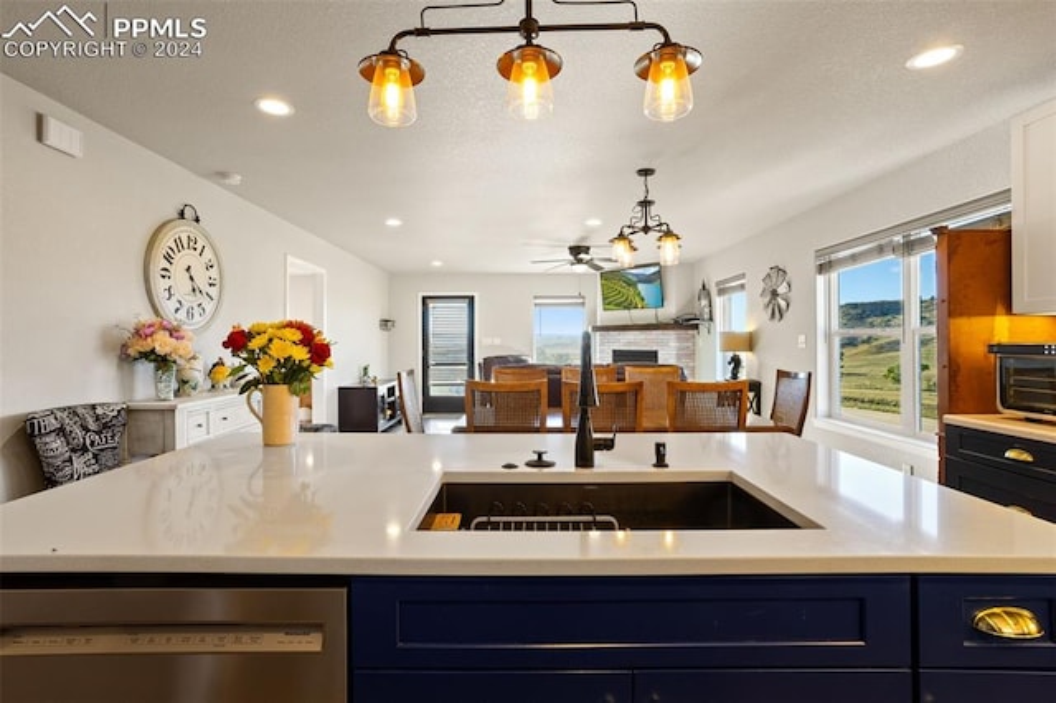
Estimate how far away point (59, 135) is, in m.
2.512
